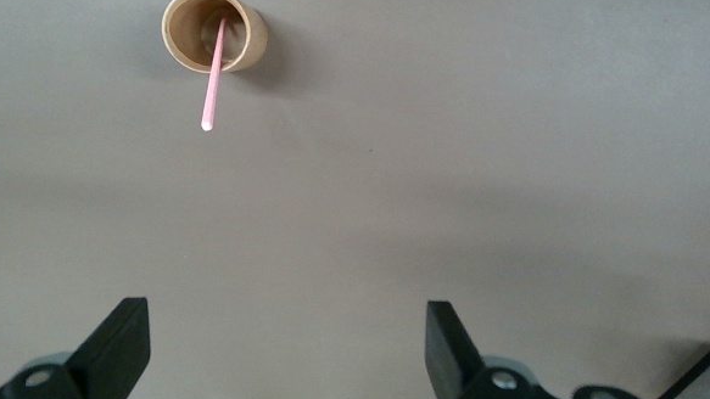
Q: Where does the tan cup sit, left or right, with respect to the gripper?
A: Left
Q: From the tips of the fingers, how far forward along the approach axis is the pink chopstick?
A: Roughly 9.9 inches
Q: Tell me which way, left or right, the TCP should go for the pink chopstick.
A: Left
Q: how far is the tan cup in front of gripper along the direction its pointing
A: Roughly 13.4 inches
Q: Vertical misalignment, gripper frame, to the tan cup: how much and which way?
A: 6.1 inches up
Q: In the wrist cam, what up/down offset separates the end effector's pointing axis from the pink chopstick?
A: 1.9 inches up
